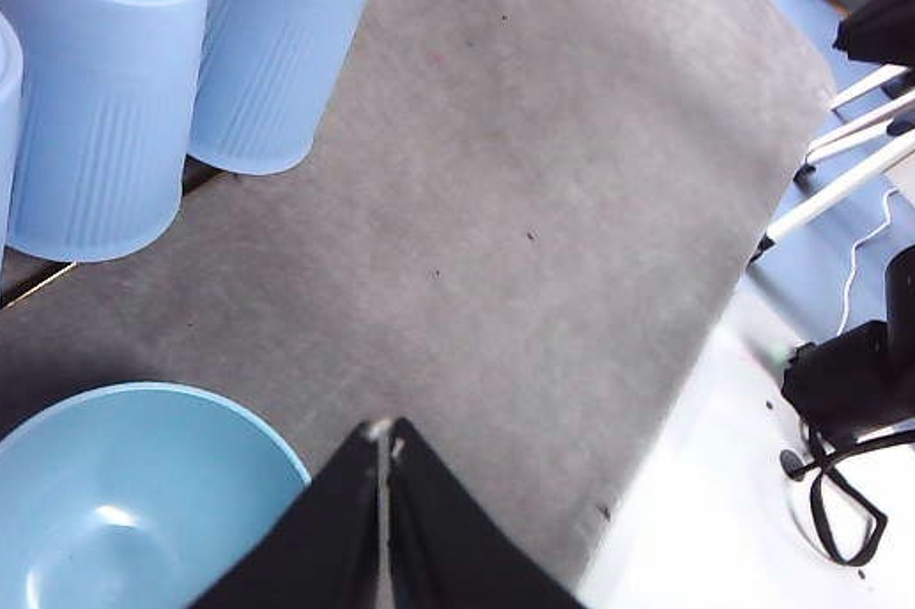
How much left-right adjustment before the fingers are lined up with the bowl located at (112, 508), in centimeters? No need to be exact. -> Maybe 10 cm to the left.
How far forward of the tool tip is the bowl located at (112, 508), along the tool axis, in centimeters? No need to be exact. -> I'd say 14 cm.
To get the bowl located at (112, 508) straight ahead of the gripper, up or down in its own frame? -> It's down in the gripper's frame.
